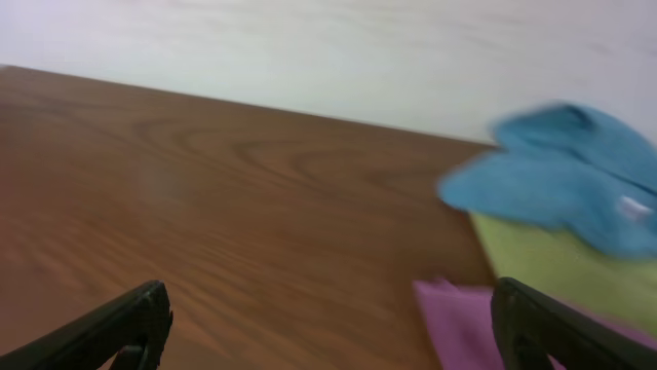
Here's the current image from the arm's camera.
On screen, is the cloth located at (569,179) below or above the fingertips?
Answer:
above
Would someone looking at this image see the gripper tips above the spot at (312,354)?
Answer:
yes
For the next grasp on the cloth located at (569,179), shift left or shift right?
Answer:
right
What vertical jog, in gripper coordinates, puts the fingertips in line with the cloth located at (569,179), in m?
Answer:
0.063 down
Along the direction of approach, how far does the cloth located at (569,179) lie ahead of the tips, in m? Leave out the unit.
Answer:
0.234
